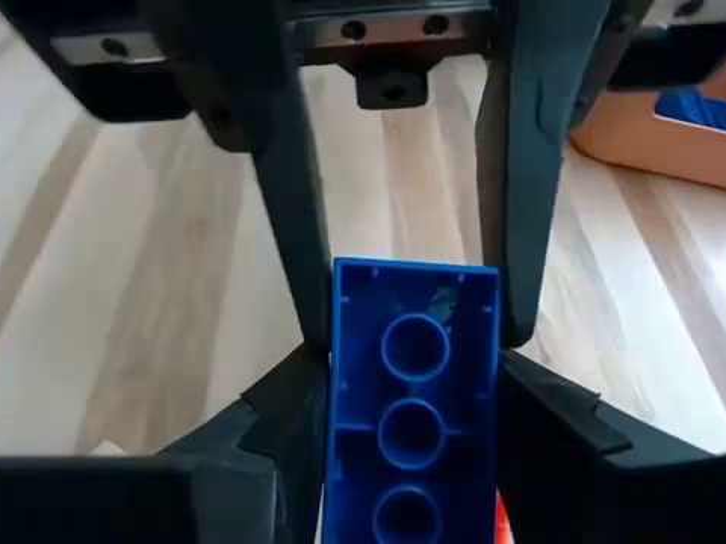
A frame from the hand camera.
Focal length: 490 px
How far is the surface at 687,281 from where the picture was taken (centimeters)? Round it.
32 cm

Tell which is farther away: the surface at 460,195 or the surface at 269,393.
the surface at 460,195

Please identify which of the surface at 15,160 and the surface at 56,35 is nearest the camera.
the surface at 56,35

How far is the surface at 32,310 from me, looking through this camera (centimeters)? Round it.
22 cm

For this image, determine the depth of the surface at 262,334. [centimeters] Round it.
23 cm

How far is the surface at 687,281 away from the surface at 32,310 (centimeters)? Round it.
37 cm

